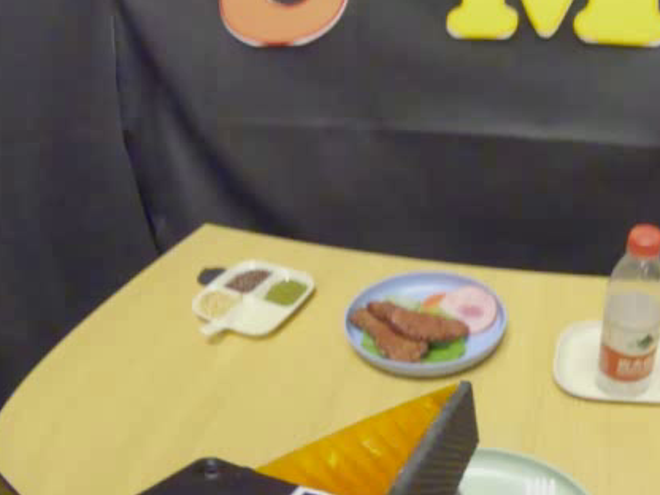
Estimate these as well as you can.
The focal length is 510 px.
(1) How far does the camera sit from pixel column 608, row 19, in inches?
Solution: 22.3in
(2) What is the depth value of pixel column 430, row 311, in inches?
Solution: 26.0in
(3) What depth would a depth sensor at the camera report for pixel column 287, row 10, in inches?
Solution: 31.8in
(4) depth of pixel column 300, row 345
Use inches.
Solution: 26.5in
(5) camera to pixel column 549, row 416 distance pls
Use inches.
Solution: 18.8in
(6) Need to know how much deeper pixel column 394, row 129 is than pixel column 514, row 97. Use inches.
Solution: 4.8in
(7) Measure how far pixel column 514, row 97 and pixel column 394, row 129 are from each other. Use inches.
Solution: 8.2in
